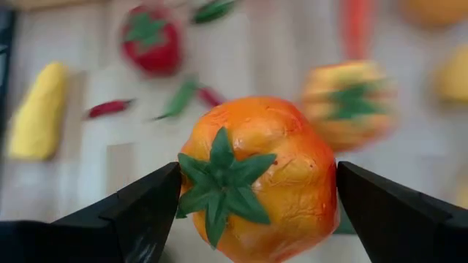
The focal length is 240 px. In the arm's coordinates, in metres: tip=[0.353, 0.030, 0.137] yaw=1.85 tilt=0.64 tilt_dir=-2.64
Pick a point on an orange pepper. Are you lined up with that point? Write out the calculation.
Orange pepper: pixel (256, 183)
Going straight down, the gripper lands at: (260, 173)
Gap right in the image ≈ 0.000 m
Gap up in the image ≈ -0.005 m
Image right, in the arm's axes = (cos(yaw), sin(yaw)) = (cos(1.85), sin(1.85)) = (-0.276, 0.961)
Image up, in the arm's axes = (-sin(yaw), cos(yaw)) = (-0.961, -0.276)
Move = gap right · image right + gap up · image up = 0.000 · (-0.276, 0.961) + (-0.005) · (-0.961, -0.276) = (0.005, 0.001) m
Target = tip + move = (0.353, 0.030) + (0.005, 0.001) = (0.358, 0.031) m
Length of the move = √(0.005² + 0.001²) = 0.005 m
Lined up (within 0.02 m)? 0.005 < 0.02, so yes
